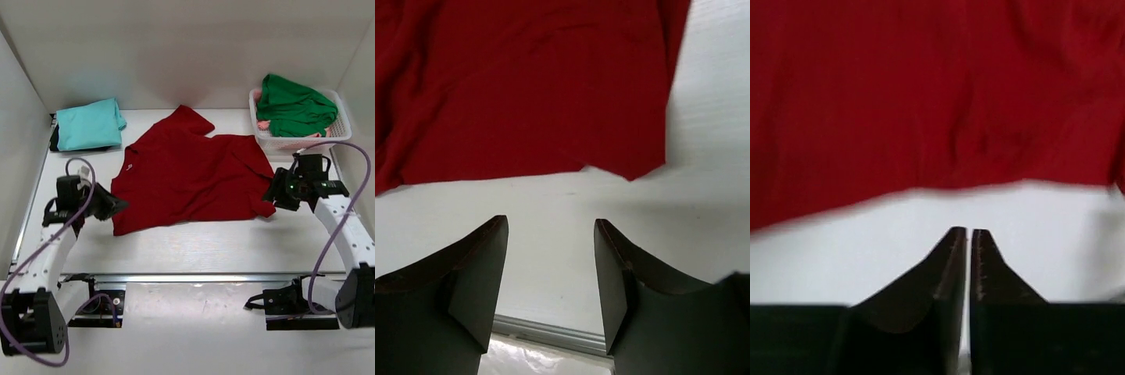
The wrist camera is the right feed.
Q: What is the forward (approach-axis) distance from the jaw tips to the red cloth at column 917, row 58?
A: Approximately 133 millimeters.
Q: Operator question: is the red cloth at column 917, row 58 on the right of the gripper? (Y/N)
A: N.
